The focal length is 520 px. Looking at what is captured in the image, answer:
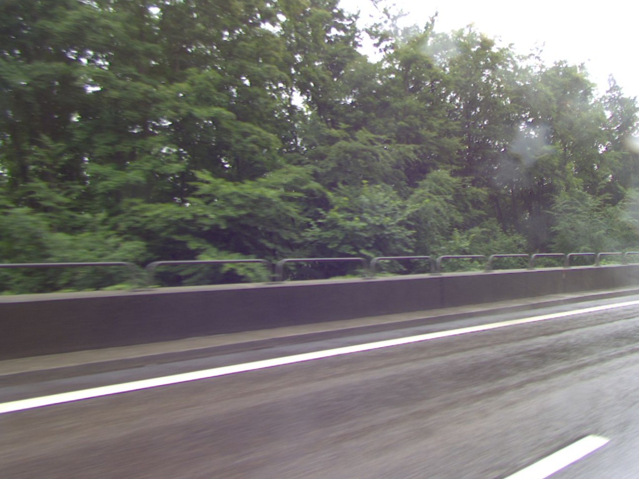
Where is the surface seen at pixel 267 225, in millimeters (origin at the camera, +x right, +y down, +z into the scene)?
(-1758, -443, 17984)

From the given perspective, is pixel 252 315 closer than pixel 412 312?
Yes

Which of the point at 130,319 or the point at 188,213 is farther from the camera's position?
the point at 188,213

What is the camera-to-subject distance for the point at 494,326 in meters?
9.33

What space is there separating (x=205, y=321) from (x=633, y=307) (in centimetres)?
1011

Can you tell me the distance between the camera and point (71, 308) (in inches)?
269

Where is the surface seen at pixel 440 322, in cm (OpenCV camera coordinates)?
(235, 154, 990)

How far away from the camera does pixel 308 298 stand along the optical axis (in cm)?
902

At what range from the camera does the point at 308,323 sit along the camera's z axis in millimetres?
8920

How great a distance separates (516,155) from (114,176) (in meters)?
30.3

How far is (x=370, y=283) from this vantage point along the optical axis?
9.93 metres

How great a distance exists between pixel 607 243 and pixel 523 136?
10990 mm

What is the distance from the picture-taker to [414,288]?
34.9ft

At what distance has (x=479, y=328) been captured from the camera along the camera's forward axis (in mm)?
9151

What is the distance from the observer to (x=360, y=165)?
804 inches

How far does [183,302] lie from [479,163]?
33.7 meters

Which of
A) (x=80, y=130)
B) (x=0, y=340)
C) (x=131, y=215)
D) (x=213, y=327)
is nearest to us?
(x=0, y=340)

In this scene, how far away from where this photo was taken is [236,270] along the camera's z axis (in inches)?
535

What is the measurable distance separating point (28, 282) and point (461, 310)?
10.9m

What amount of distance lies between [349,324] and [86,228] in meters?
10.1

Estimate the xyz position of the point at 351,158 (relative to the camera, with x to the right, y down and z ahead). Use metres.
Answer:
(1.30, -3.11, 20.53)

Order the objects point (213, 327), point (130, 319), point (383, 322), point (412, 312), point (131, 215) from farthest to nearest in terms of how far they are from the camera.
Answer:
point (131, 215), point (412, 312), point (383, 322), point (213, 327), point (130, 319)

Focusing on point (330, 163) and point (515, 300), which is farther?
point (330, 163)
